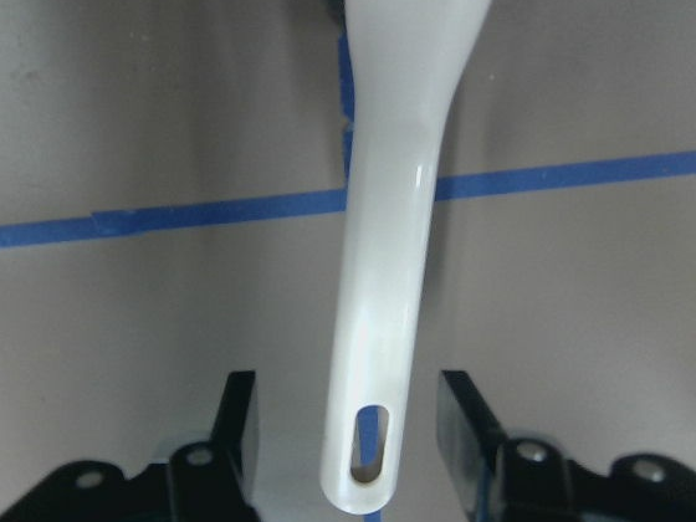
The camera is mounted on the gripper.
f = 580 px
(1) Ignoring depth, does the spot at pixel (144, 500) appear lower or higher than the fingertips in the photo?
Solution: Lower.
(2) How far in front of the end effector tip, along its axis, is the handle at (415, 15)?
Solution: Approximately 0.006 metres.
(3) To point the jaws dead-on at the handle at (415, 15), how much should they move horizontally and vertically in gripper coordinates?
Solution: 0.015 metres right and 0.100 metres up.
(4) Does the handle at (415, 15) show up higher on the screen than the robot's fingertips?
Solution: Yes.
